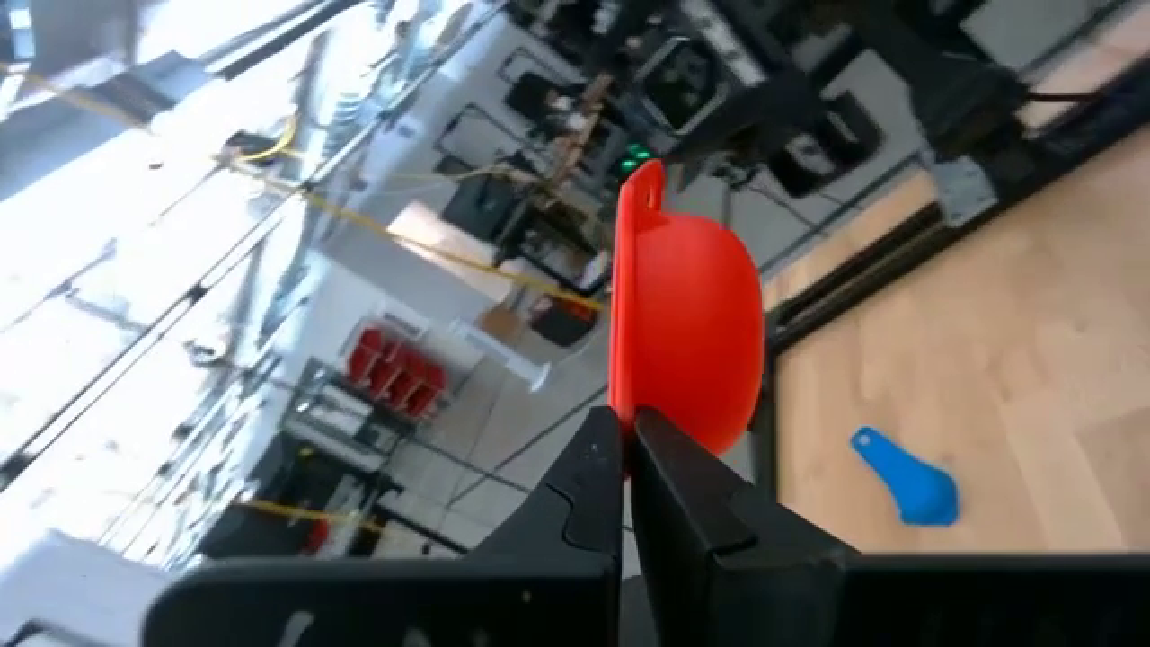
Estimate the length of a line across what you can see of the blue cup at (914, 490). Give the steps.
Real size: about 11.4 cm
Opposite edges: (858, 455), (959, 518)
Size in the image = sqrt((959 - 858)^2 + (518 - 455)^2) = 119 px
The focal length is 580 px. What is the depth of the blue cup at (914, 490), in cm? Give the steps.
Depth = focal length * real size / size in the image = 580 * 11.4 / 119 = 55.6 cm
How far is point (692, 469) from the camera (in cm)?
7.5
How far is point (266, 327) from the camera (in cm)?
512.7
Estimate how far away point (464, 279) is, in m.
5.525
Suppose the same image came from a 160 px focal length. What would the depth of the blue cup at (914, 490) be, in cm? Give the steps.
Depth = focal length * real size / size in the image = 160 * 11.4 / 119 = 15.3 cm
